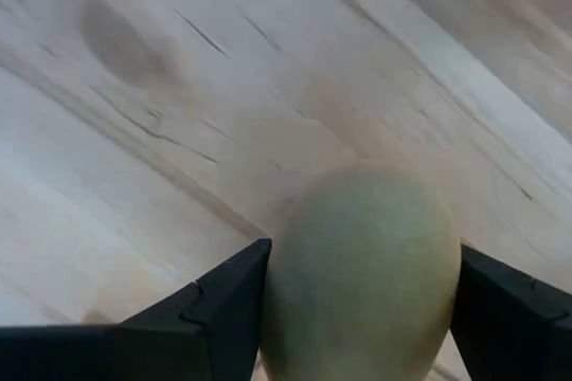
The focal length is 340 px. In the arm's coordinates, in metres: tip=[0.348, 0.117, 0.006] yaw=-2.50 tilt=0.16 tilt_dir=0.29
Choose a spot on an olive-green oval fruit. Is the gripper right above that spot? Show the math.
Olive-green oval fruit: at (359, 269)
Where the gripper would land: (357, 248)
Gap right in the picture ≈ 0.002 m
Gap up in the picture ≈ 0.011 m (measured in the arm's xy plane; from this camera angle, the point appears below the landing spot)
Picture right, in the arm's axes = (cos(yaw), sin(yaw)) = (cos(-2.50), sin(-2.50)) = (-0.801, -0.598)
Picture up, in the arm's axes = (-sin(yaw), cos(yaw)) = (0.598, -0.801)
Move = gap right × picture right + gap up × picture up = 0.002 × (-0.801, -0.598) + 0.011 × (0.598, -0.801) = (0.005, -0.010) m
New position = tip + move = (0.348, 0.117) + (0.005, -0.010) = (0.353, 0.107) m
Length of the move = √(0.005² + (-0.010)²) = 0.011 m
Lined up (within 0.02 m)? 0.011 < 0.02, so yes
